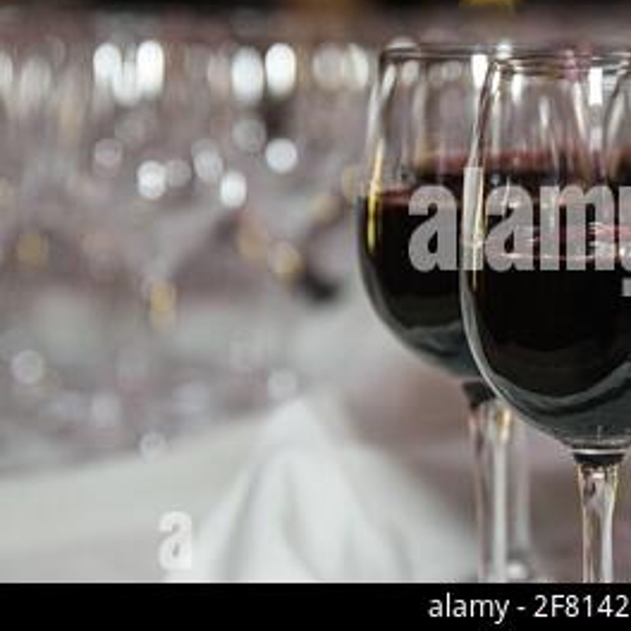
Guess how far the glass of red wine at pixel [431, 266] is from the lens. Measure in inches. Answer: 31.0 inches
